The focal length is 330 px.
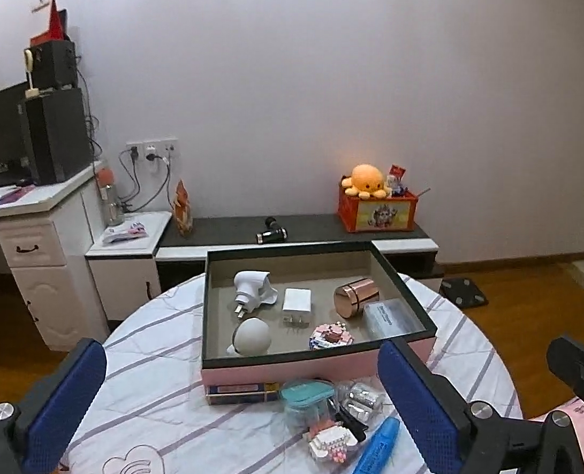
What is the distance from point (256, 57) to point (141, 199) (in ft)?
2.759

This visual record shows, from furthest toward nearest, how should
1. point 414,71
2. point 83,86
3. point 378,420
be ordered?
1. point 414,71
2. point 83,86
3. point 378,420

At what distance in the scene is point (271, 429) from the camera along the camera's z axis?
299mm

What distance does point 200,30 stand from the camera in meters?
1.158

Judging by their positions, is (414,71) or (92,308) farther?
(414,71)

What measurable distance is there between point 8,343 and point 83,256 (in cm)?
73.4

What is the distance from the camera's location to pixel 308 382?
334mm

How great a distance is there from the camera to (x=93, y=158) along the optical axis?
1.280m

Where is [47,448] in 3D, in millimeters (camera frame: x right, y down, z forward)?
(-59, 54, 53)

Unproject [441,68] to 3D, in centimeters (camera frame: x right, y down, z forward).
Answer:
(76.6, -81.5, 135.1)

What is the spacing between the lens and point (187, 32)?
3.776 ft

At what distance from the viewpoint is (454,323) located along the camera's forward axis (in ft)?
1.474

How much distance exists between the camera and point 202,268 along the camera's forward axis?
124.4cm

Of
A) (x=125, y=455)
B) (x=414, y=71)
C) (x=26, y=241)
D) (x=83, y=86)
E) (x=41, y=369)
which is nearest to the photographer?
(x=125, y=455)

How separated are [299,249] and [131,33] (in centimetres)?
126.0

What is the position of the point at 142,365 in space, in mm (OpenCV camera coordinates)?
(-183, 162, 359)

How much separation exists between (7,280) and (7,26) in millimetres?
1581

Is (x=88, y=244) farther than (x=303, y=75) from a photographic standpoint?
No

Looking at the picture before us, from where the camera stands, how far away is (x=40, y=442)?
5.1cm

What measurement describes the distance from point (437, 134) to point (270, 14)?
971 mm

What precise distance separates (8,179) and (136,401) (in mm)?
1399

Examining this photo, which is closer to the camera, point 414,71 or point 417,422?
point 417,422

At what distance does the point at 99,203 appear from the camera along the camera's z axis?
1.267 meters
